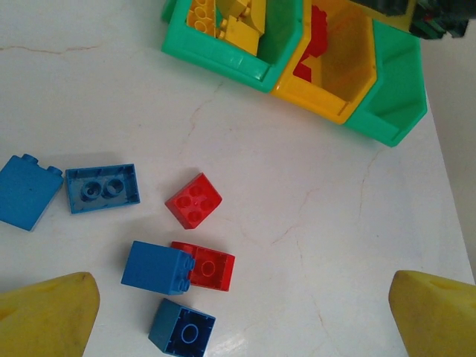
<question>Before I do anything, I need to know how wide the loose lego at pixel <193, 201> is. Report lengths in m. Roughly is fine.</question>
<answer>approx. 0.04 meters</answer>
<question>How far is the red brick at pixel <212, 268> from me, looking through this camera, in m? Roughly is fine.</question>
<answer>approx. 0.25 meters</answer>
